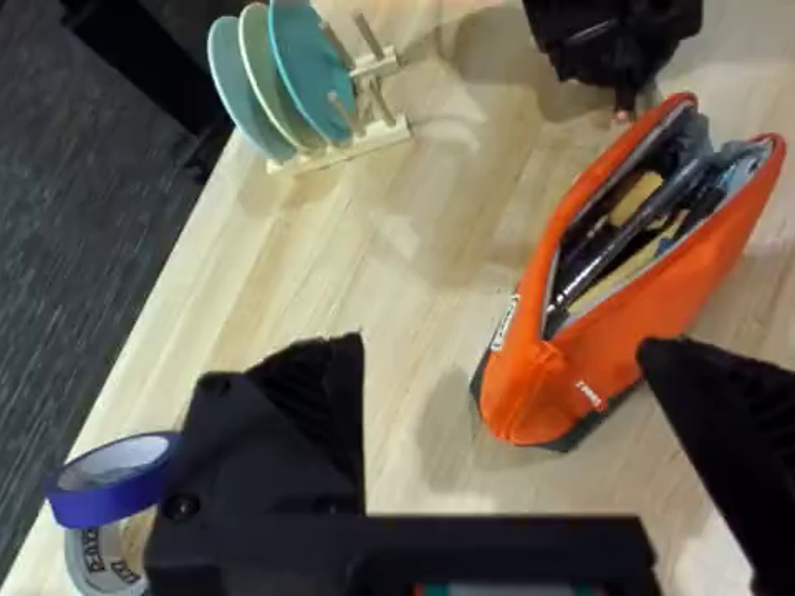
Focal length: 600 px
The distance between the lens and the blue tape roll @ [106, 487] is 401 millimetres.
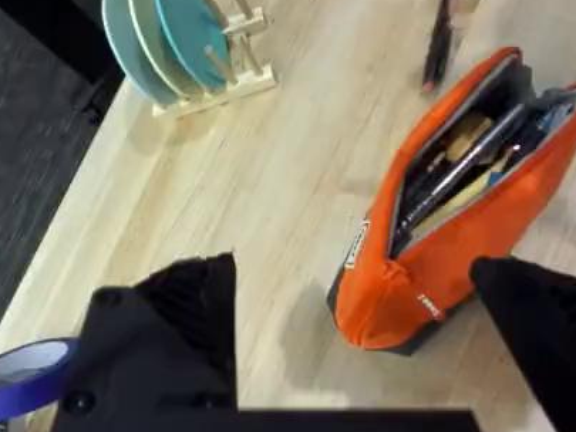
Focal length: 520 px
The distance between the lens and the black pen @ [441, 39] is 435 millimetres.
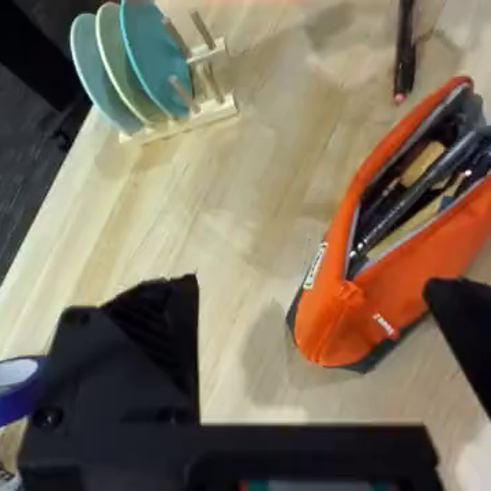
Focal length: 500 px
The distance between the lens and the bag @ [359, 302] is 308 millimetres.
